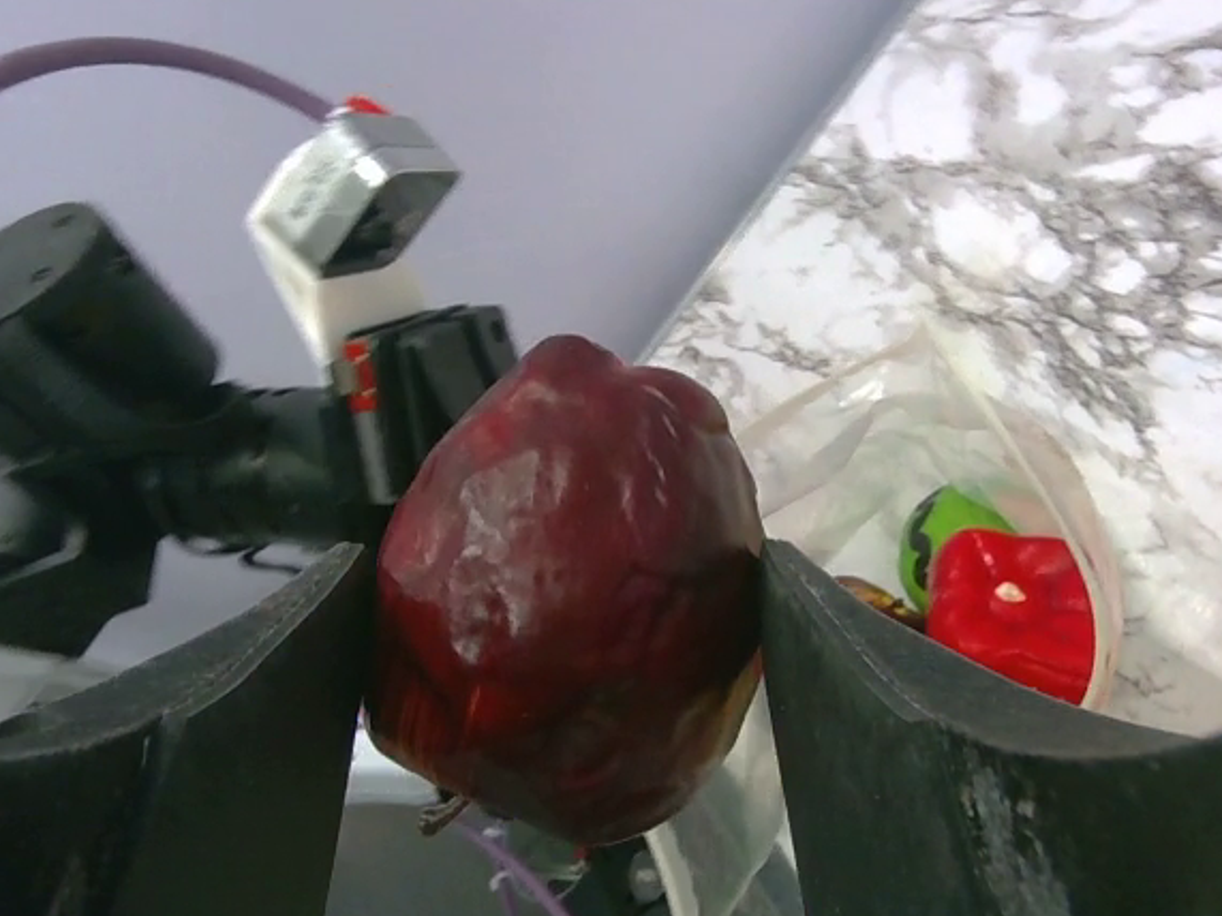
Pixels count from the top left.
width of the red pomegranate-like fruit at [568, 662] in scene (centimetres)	6.2
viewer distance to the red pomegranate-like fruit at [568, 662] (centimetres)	11.9
